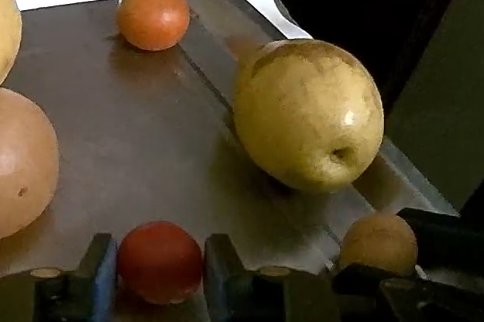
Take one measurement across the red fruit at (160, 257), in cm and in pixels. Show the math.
Actual size: about 2.3 cm
Opposite edges: (160, 221), (160, 304)
Size in pixels = 304 - 221 = 83 px
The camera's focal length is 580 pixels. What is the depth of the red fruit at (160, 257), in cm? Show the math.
Depth = focal length * actual size / size in pixels = 580 * 2.3 / 83 = 16.1 cm
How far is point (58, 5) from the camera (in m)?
0.274
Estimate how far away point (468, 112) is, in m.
0.744
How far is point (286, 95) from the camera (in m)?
0.184
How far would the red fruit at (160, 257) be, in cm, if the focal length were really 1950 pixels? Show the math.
Depth = focal length * actual size / size in pixels = 1950 * 2.3 / 83 = 54.0 cm
